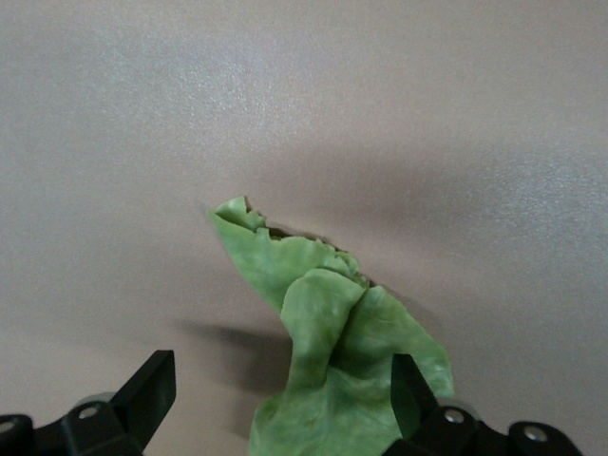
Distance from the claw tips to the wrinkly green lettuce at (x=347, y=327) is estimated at 37 mm.
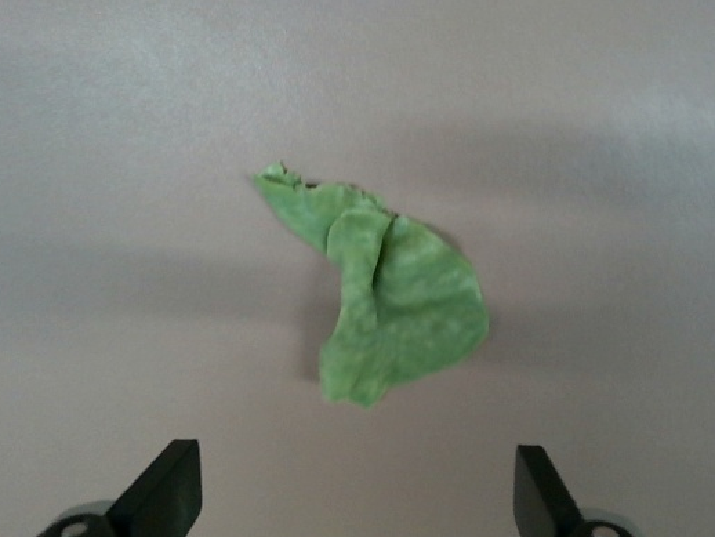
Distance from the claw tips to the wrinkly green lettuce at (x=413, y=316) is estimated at 121 mm.
